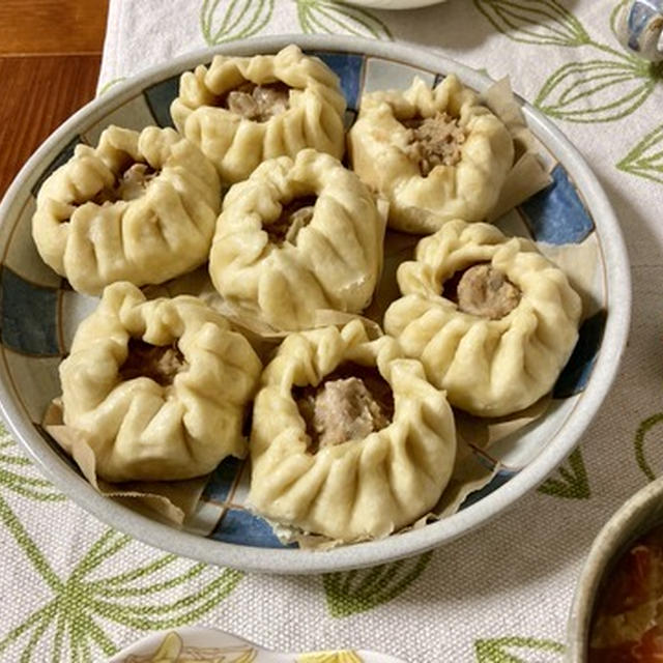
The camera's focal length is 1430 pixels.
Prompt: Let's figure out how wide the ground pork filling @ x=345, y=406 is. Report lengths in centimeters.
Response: 3.5 cm

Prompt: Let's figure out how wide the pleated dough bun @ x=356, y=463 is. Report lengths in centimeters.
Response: 8.0 cm

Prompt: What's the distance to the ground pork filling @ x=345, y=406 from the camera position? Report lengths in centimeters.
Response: 54.2 cm

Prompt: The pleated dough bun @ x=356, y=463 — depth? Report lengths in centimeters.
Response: 53.2 cm

